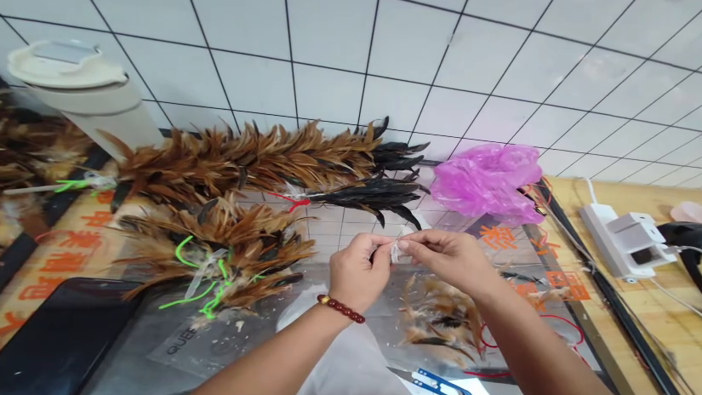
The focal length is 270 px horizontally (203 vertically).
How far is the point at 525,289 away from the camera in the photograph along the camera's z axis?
0.348 m

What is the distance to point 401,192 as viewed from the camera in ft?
1.389

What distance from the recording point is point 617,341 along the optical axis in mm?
294

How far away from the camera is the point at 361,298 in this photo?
0.260 m

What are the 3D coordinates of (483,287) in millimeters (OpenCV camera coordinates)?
(126, 113, 226)

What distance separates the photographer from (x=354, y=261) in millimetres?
267

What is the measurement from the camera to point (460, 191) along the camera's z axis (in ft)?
1.459

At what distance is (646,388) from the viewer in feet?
0.798

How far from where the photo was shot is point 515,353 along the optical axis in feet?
0.713

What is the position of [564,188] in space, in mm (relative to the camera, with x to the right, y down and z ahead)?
(521, -33, 613)

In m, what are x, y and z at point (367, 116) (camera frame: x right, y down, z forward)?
(0.032, -0.173, 0.501)

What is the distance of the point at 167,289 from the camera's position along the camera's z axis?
1.030ft

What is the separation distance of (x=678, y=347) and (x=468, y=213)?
444 mm

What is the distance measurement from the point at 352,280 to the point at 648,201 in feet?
2.788

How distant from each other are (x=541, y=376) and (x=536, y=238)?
1.125 feet
